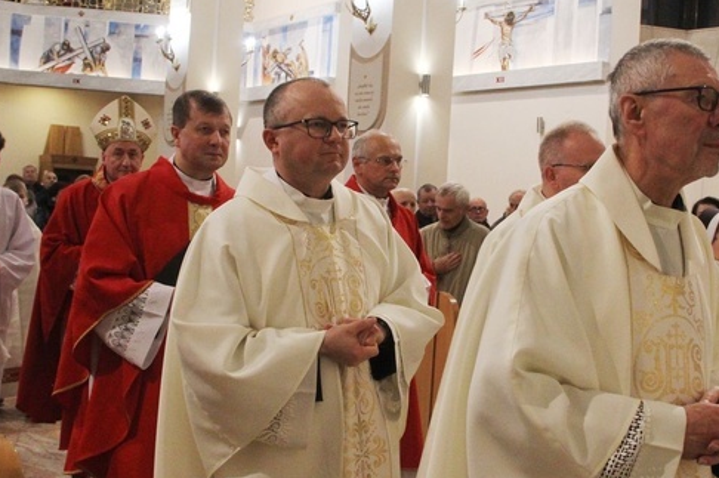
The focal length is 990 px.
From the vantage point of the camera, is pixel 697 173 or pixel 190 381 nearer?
pixel 697 173

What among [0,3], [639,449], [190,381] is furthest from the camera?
[0,3]

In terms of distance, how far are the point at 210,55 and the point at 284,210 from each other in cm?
1255

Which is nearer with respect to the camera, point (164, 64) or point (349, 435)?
point (349, 435)

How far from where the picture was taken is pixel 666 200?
220 cm

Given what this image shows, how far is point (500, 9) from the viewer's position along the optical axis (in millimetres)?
15641

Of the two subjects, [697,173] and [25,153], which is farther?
[25,153]

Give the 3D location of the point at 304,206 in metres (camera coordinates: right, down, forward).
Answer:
(-0.17, -0.10, 3.03)

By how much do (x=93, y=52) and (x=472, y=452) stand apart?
19.6 m

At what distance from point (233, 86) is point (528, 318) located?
13.5m

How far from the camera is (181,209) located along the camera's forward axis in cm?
377

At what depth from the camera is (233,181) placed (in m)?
17.3

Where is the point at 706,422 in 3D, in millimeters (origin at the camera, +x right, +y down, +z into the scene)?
(682, 360, 1889)

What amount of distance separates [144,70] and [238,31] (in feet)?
18.8

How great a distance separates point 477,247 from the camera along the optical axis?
6.74m

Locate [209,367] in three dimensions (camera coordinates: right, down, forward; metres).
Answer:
(-0.40, 0.35, 2.68)

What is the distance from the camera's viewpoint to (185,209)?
3774 mm

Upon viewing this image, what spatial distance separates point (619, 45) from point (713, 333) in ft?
40.4

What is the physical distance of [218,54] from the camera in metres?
15.1

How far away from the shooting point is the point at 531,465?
192cm

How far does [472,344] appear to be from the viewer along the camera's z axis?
2.15 m

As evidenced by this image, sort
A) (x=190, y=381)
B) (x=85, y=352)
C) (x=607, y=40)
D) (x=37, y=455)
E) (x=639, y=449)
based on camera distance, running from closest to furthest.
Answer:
1. (x=639, y=449)
2. (x=190, y=381)
3. (x=85, y=352)
4. (x=37, y=455)
5. (x=607, y=40)

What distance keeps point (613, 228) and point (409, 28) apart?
30.6 feet
